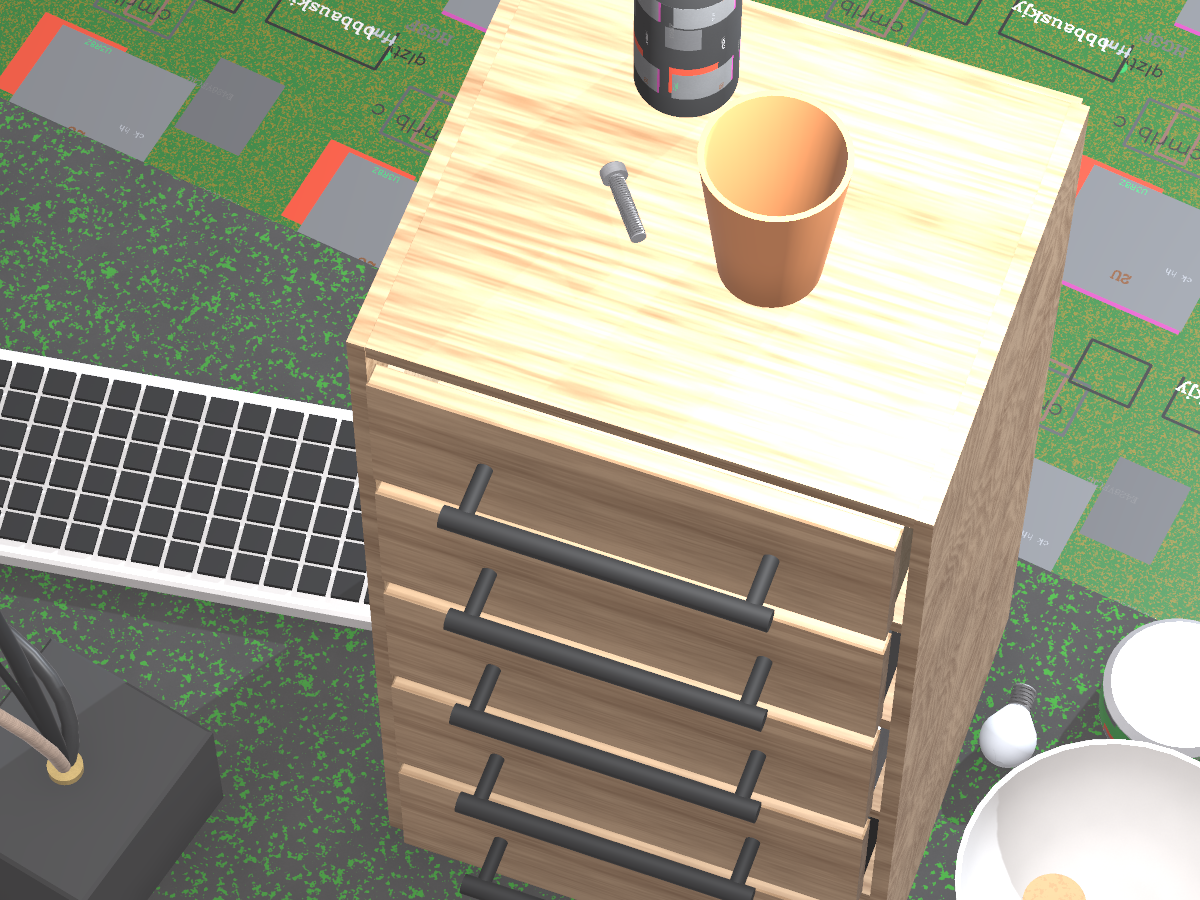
Check which of the keyboard seen at (x=181, y=489) and the cup seen at (x=773, y=192) is farther from the camera.
(a) the keyboard
(b) the cup
=> (a)
Check which of the spot at pixel (x=595, y=131) and the bulb seen at (x=1010, y=730) is farther from the camera.
(a) the spot at pixel (x=595, y=131)
(b) the bulb seen at (x=1010, y=730)
=> (b)
Check which of the spot at pixel (x=193, y=12) and the bolt seen at (x=623, y=199) is farther from the camera.
(a) the spot at pixel (x=193, y=12)
(b) the bolt seen at (x=623, y=199)
=> (a)
Check which of the spot at pixel (x=51, y=164) and the spot at pixel (x=734, y=817) is farther from the camera.
(a) the spot at pixel (x=51, y=164)
(b) the spot at pixel (x=734, y=817)
=> (a)
What's the straight distance from the bolt seen at (x=623, y=199) over to the bulb seen at (x=1010, y=730)?
(a) 0.5 m
(b) 0.1 m
(c) 1.0 m
(d) 0.3 m
=> (a)
What is the distance between the cup seen at (x=773, y=192) and the keyboard seen at (x=181, y=489), measured point to point?
(a) 0.6 m
(b) 0.4 m
(c) 0.2 m
(d) 1.0 m
=> (a)
Let me check the distance from the spot at pixel (x=734, y=817) to the spot at pixel (x=1019, y=667).
(a) 1.8 m
(b) 0.3 m
(c) 1.0 m
(d) 0.5 m
=> (b)
Distance between the spot at pixel (x=193, y=12) and the spot at pixel (x=51, y=164) please
(a) 0.6 m
(b) 1.0 m
=> (b)
